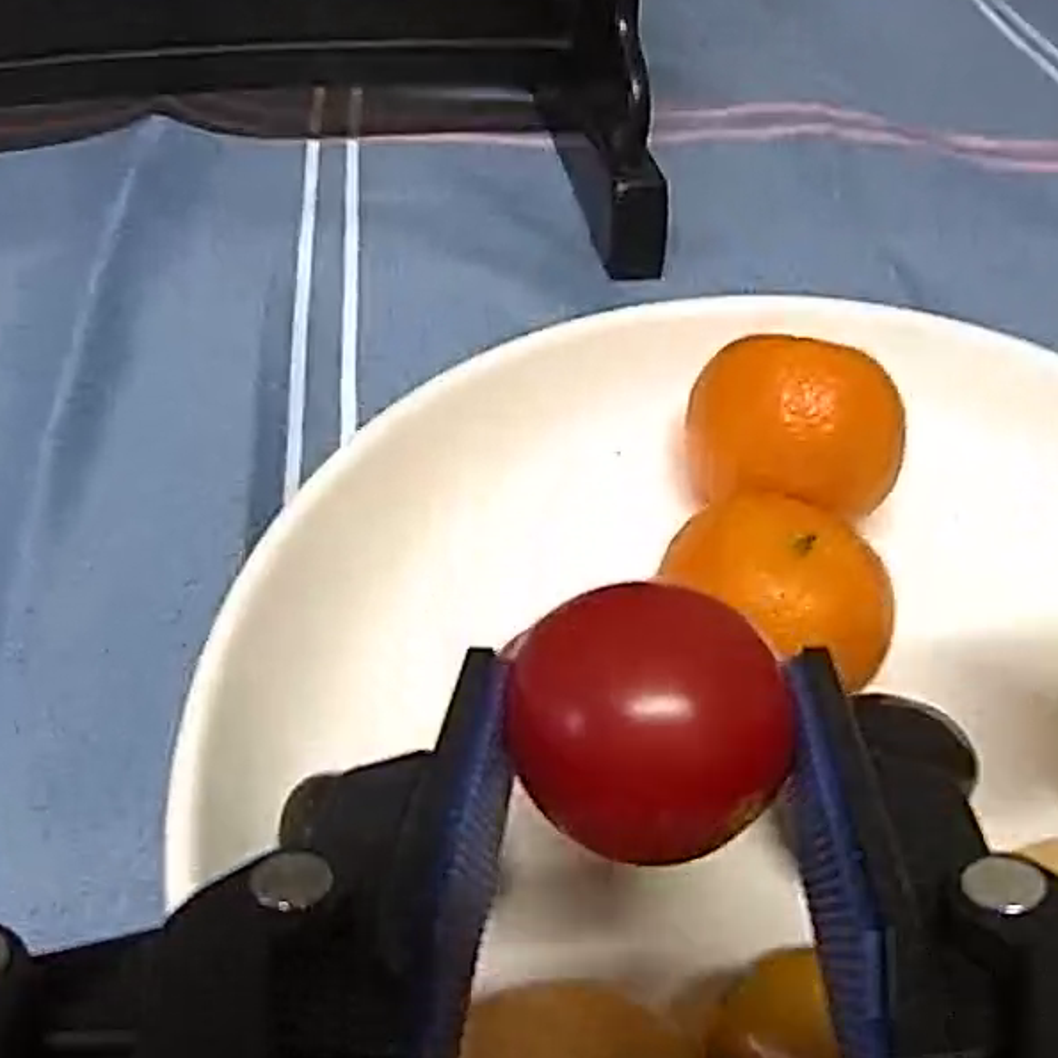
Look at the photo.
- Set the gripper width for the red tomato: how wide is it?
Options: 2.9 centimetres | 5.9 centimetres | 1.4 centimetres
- 2.9 centimetres
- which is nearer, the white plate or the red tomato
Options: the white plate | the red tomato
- the red tomato
